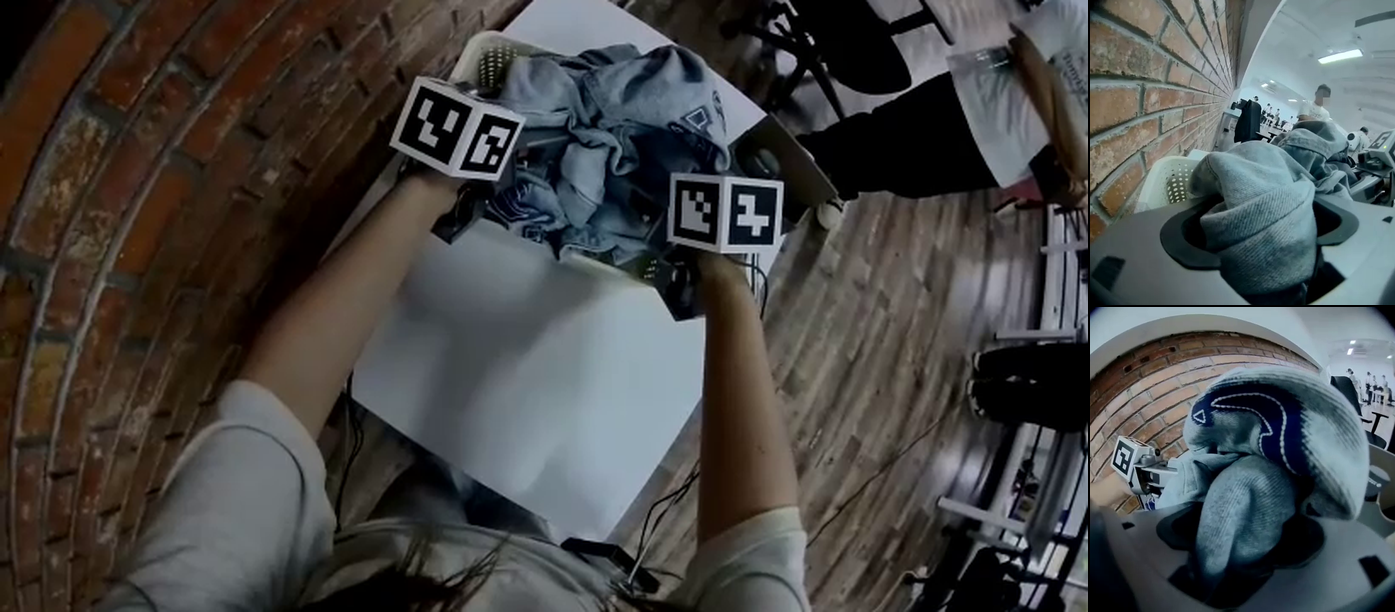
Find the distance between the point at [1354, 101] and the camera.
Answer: It's about 2045 mm away.
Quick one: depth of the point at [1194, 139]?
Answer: About 531 mm.
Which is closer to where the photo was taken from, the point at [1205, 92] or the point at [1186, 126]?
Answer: Going with the point at [1186, 126].
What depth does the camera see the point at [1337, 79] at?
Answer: 1862 mm or so.
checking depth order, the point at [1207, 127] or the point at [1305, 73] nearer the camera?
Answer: The point at [1207, 127], I think.
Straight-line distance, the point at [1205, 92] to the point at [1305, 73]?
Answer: I'd say 3471 mm.
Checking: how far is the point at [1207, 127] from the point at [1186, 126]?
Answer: Close to 429 mm.
